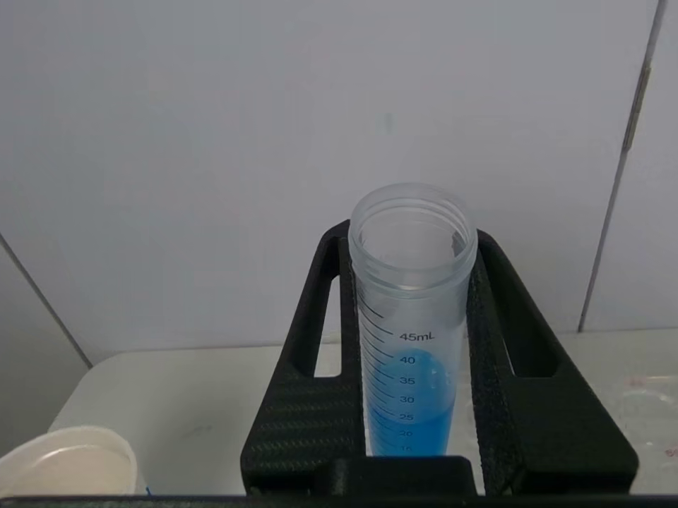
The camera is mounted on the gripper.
Seen from the camera, pixel 221,86 lies at a depth of 25 cm.
Looking through the camera, pixel 79,294 is about 37 cm away.
The z-distance from the camera to pixel 458,147 is 26 cm.
